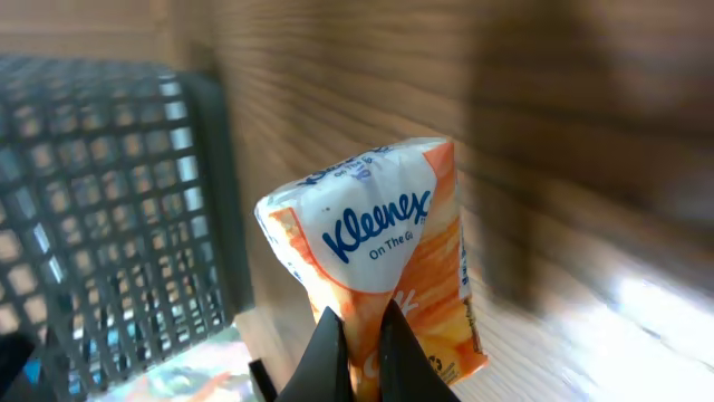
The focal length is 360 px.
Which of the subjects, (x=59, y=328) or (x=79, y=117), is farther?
(x=59, y=328)

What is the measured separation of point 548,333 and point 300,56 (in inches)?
7.33

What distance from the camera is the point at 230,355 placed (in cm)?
99.0

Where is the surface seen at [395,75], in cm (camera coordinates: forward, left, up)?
(14.4, -1.7, 4.9)

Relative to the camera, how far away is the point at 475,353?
4.40 inches

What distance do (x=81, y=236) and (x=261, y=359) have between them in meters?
0.337

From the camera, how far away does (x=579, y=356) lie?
103 mm

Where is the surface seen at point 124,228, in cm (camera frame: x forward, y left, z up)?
(36.3, 23.2, -2.9)

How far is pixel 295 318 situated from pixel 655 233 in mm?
323

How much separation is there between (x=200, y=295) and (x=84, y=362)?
0.131 metres

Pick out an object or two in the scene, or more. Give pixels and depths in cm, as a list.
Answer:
- tissue pack (379, 246): 8.1 cm

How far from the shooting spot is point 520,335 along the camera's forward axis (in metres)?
0.120

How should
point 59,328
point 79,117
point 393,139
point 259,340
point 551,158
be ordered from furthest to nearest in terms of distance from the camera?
point 259,340 > point 59,328 > point 79,117 > point 393,139 > point 551,158

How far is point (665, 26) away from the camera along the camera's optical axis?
7.1 cm

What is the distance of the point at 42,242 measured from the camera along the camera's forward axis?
326mm

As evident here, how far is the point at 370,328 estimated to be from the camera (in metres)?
0.081

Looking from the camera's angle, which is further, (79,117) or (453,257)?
(79,117)

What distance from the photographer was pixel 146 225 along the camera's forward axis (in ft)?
1.232
